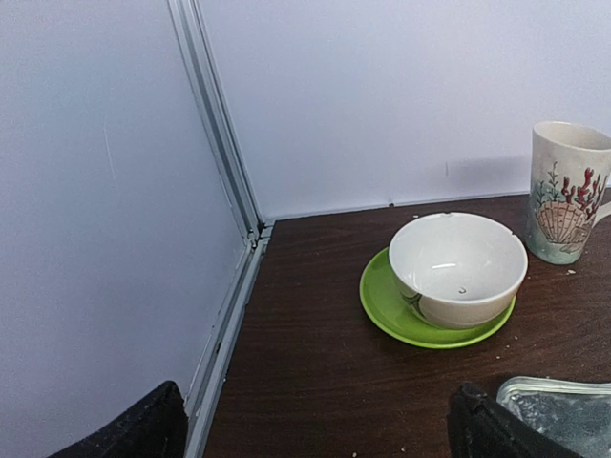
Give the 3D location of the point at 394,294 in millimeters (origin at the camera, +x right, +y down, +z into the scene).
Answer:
(77, 53, 296)

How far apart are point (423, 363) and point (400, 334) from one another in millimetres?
32

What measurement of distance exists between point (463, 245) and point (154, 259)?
29.9cm

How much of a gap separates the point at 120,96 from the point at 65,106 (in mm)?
73

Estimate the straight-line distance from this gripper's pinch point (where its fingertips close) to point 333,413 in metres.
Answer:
0.152

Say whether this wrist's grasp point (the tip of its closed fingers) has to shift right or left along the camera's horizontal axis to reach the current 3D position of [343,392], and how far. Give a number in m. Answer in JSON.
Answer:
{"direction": "right", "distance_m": 0.023}

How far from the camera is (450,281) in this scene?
0.288 meters

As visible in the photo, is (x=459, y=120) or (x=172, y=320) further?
(x=459, y=120)

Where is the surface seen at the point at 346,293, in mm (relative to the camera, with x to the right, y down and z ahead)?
(34, 57, 331)

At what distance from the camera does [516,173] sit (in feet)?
1.412

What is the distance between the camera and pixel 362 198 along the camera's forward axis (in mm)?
489

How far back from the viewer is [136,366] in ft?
0.758

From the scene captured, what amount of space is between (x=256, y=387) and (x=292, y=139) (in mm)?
333

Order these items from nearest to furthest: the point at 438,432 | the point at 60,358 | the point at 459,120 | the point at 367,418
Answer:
1. the point at 60,358
2. the point at 438,432
3. the point at 367,418
4. the point at 459,120

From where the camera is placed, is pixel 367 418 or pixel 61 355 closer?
pixel 61 355

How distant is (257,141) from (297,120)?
0.222 feet

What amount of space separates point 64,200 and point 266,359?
215 mm

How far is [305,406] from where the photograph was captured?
23.1 centimetres

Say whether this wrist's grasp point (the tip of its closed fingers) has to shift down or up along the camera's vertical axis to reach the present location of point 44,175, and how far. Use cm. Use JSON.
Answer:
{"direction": "up", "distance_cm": 9.6}

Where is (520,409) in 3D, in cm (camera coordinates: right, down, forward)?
(15.2, 12.6, 17.9)

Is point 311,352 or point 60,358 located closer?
point 60,358

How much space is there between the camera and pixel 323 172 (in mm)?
470

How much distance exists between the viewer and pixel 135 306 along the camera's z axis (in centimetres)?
24.6

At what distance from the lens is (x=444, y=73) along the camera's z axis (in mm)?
370

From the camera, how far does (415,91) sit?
15.34 inches

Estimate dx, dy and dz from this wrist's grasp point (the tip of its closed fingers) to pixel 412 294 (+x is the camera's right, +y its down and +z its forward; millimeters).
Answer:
(72, -12, 132)

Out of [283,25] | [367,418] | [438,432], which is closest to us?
[438,432]
